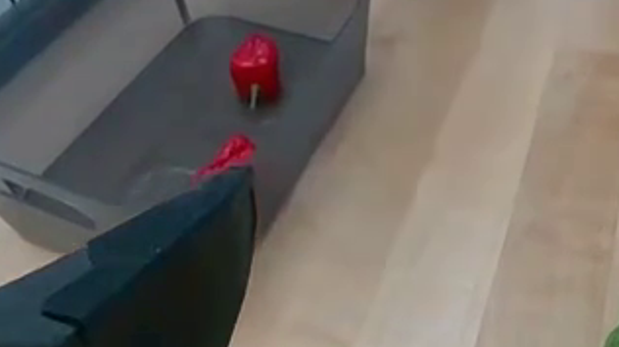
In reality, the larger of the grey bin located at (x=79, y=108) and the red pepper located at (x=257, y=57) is the grey bin.
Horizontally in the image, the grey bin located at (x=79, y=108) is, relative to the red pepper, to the left.
